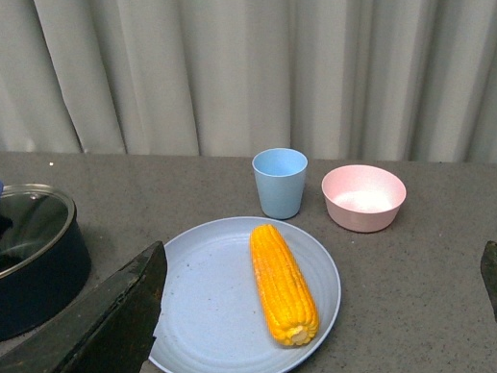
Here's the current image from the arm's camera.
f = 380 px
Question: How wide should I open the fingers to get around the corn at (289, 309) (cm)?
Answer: 4.8cm.

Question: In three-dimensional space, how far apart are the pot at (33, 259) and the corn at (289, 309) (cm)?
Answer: 25.8cm.

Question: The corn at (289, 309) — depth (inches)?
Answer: 14.4in.

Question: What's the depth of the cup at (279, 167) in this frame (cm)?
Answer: 57.7cm.

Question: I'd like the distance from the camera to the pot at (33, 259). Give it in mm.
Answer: 375mm.

